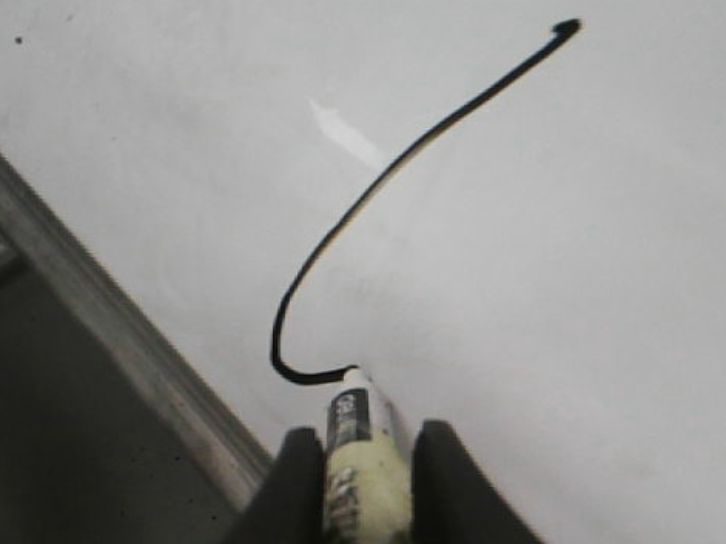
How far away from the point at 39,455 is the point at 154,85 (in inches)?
33.45

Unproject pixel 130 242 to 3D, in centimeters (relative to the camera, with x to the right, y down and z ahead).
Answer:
(-7.2, -0.9, 23.4)

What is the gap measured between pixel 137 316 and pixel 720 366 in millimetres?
160

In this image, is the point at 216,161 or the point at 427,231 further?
the point at 216,161

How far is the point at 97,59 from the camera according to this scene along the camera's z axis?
0.255 meters

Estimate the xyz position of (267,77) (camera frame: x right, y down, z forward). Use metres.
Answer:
(-0.029, -0.058, 0.228)

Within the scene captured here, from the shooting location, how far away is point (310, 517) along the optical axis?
88mm

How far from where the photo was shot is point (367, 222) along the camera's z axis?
20.4 centimetres

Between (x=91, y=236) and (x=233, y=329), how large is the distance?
2.39 inches

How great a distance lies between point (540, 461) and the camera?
17.7cm

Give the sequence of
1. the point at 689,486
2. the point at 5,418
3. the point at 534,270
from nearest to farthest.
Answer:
the point at 689,486 < the point at 534,270 < the point at 5,418

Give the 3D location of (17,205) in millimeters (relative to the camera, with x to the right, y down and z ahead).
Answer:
(-116, -22, 258)

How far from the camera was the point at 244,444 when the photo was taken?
8.24 inches

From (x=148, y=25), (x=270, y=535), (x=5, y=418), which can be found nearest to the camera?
(x=270, y=535)

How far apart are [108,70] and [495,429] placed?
0.560 feet

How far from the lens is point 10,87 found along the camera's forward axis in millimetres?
267

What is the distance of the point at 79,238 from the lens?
0.796 feet

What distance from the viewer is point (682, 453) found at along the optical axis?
0.164 metres

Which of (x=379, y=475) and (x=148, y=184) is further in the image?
(x=148, y=184)

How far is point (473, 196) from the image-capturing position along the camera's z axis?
19.4 cm

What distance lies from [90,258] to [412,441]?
0.120 meters

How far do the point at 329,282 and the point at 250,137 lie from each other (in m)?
0.052

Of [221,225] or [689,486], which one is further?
[221,225]
